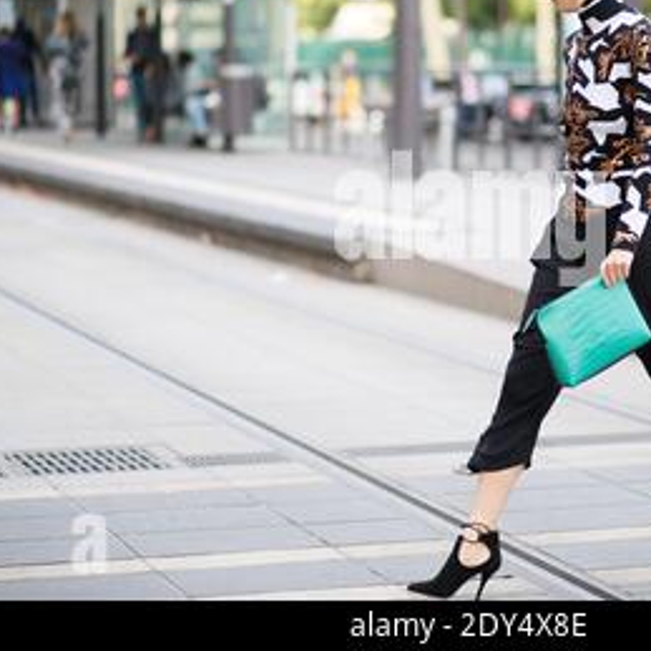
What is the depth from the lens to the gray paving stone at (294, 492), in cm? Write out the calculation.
Edge pixels: (249, 497), (353, 489)
Actual size across the view ≈ 34.9 cm
Size in pixels = √((353 - 249)² + (497 - 489)²) = 104 px
Focal length ≈ 3170 px
Depth = focal length × actual size / size in pixels = 3170 × 34.9 / 104 = 1063.8 cm
